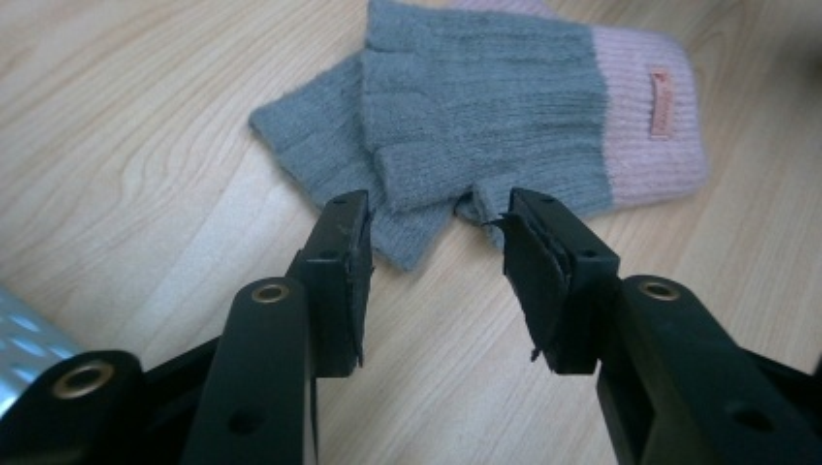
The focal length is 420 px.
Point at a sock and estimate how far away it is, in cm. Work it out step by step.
Location: (514, 101)
Endpoints: (363, 103), (699, 133)
Apparent size = √((699 − 363)² + (133 − 103)²) = 337 px
Physical size ≈ 15.4 cm
Distance from the camera = focal length × physical size ÷ apparent size = 420 × 15.4 ÷ 337 = 19.2 cm
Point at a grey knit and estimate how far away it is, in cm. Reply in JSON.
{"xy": [307, 124], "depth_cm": 17.6}
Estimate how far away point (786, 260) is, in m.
0.199
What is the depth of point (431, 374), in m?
0.154
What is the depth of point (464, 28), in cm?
18.7
